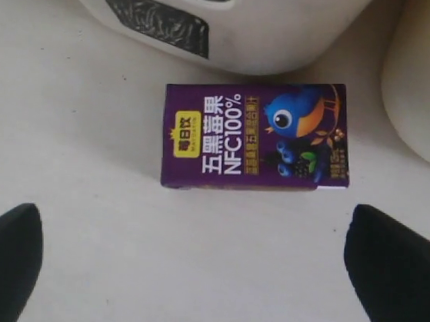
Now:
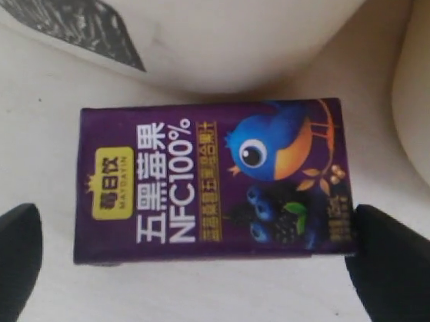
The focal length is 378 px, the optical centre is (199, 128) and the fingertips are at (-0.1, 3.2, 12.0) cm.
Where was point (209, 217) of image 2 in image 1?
[251, 159]
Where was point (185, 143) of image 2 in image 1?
[236, 110]
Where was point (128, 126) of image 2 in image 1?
[198, 97]
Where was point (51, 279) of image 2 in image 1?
[142, 196]
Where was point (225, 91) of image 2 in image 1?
[260, 74]
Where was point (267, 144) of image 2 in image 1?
[293, 113]
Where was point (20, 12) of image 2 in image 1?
[129, 18]
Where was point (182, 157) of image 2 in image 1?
[234, 119]
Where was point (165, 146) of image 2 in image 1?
[223, 112]
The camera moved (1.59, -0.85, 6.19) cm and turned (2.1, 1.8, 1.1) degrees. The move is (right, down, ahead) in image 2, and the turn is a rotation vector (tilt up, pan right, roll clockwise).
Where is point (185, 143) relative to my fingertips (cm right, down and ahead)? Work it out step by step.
Same point in image 1: (236, 110)
Lens distortion: small
Corrected for the turn = (236, 110) rotated by (-2.1, -1.8, -1.1) degrees = (224, 123)
Shift in x = 224 - 185 = 39 px
Pixels from centre = 224 - 199 = 25 px
Depth = (focal length * move right - pixels from centre * move ahead) / shift = (378 * 1.59 - 25 * 6.19) / 39 = (601.02 - 154.75) / 39 = 446.27 / 39 = 11.4 cm
Right of the camera = (x - centre x) * depth / focal length = (185 - 199) * 11.4 / 378 = -0.4 cm
Down from the camera = (y - centre y) * depth / focal length = (143 - 128) * 11.4 / 378 = 0.5 cm
From the fingertips = (right, down, depth) - fingertips = (-0.4, 0.5, 11.4) - (-0.1, 3.2, 12.0) = (-0.3, -2.7, -0.6) cm
Between the fingers? no
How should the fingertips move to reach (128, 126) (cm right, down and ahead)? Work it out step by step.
Same point in image 1: (198, 97)
Lens distortion: small
Corrected for the turn = (198, 97) rotated by (-2.1, -1.8, -1.1) degrees = (186, 111)
Shift in x = 186 - 128 = 58 px
Pixels from centre = 186 - 199 = -13 px
Depth = (focal length * move right - pixels from centre * move ahead) / shift = (378 * 1.59 - (-13) * 6.19) / 58 = (601.02 - (-80.47)) / 58 = 681.49 / 58 = 11.7 cm
Right of the camera = (x - centre x) * depth / focal length = (128 - 199) * 11.7 / 378 = -2.2 cm
Down from the camera = (y - centre y) * depth / focal length = (126 - 128) * 11.7 / 378 = -0.1 cm
From the fingertips = (right, down, depth) - fingertips = (-2.2, -0.1, 11.7) - (-0.1, 3.2, 12.0) = (-2.1, -3.3, -0.3) cm
Between the fingers? no
